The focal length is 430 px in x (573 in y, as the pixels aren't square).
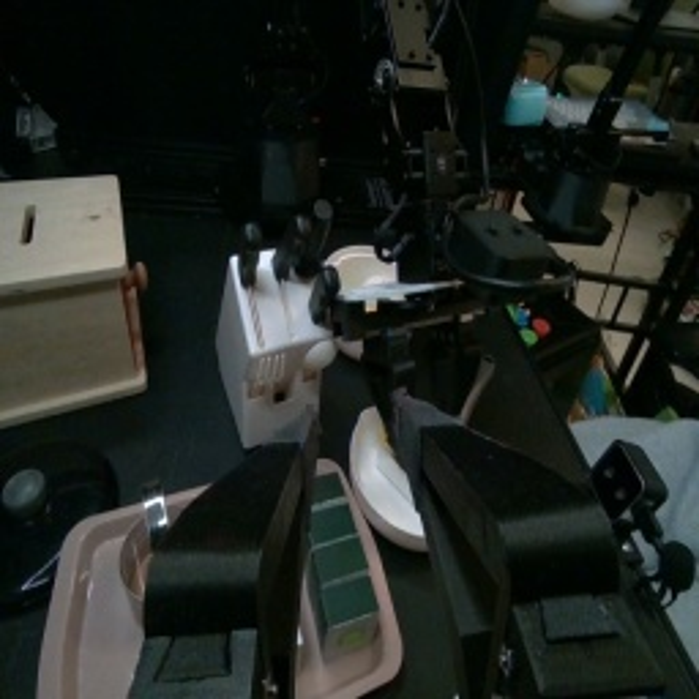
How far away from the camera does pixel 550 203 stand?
28.32 inches

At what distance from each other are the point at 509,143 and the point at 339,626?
80.6 centimetres

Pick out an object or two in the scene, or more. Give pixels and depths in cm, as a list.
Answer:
- pink tray [110, 561]: 30.2 cm
- white knife block [274, 329]: 33.1 cm

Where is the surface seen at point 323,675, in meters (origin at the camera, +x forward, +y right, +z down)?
(0.277, -0.018, 0.158)

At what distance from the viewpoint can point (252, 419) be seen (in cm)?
36.5

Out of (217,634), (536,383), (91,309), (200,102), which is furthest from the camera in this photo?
(200,102)

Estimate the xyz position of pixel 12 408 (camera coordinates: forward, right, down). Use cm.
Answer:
(36.1, -28.8, 3.6)

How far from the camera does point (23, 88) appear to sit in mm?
670

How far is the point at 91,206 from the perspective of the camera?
386mm

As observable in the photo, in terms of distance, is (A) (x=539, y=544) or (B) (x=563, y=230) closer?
(A) (x=539, y=544)

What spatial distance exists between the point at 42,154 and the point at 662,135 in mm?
1226

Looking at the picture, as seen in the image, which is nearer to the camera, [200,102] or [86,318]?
[86,318]

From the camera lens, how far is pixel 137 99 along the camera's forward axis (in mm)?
693

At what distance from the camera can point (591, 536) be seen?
73 mm

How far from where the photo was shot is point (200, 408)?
40.5 cm

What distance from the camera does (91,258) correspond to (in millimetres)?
340

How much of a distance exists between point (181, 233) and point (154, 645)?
0.578 metres

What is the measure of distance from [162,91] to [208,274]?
31.5cm
